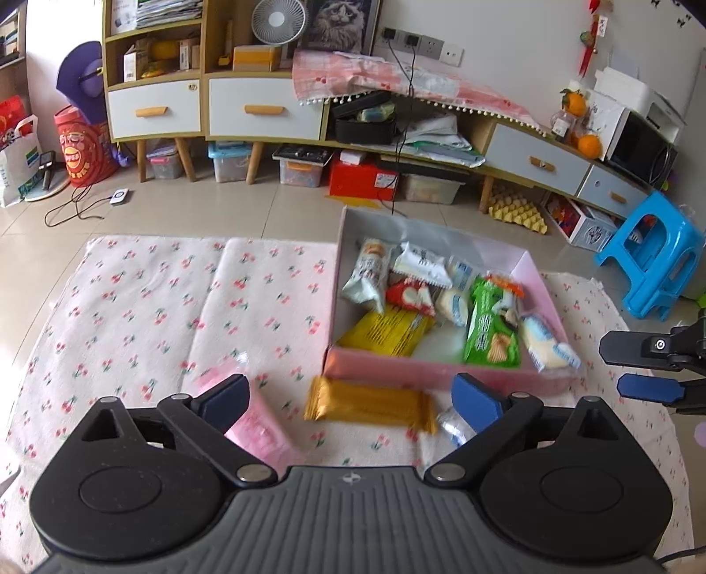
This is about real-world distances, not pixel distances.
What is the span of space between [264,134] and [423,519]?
1.044 metres

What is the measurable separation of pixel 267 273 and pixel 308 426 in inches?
6.57

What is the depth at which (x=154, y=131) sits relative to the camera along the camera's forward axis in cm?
83.0

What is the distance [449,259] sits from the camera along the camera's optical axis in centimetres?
39.3

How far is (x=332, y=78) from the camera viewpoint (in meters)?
0.773

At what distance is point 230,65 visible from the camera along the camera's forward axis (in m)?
0.768

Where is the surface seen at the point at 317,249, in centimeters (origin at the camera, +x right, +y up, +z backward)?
(-3.8, 5.8, -37.3)

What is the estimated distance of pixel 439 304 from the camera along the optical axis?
319mm

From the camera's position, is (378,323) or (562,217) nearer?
(378,323)

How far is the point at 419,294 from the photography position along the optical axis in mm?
307

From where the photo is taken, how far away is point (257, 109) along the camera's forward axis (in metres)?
0.819

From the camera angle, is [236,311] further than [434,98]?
No

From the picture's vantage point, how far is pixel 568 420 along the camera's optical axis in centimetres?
7.1

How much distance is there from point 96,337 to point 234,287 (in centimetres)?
15.3

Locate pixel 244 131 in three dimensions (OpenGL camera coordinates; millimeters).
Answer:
(-325, 521, -881)

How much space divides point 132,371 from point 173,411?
0.693 ft

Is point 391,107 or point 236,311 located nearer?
point 236,311

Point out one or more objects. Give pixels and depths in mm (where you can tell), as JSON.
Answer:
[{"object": "blue plastic stool", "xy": [649, 261]}, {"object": "clear-wrapped snack", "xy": [455, 426]}, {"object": "pink pack", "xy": [260, 431], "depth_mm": 203}, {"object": "green chip bag", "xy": [490, 329], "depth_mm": 277}, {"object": "gold wafer pack", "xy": [369, 404], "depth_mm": 244}, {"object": "cherry-print cloth", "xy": [133, 318], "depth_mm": 268}]
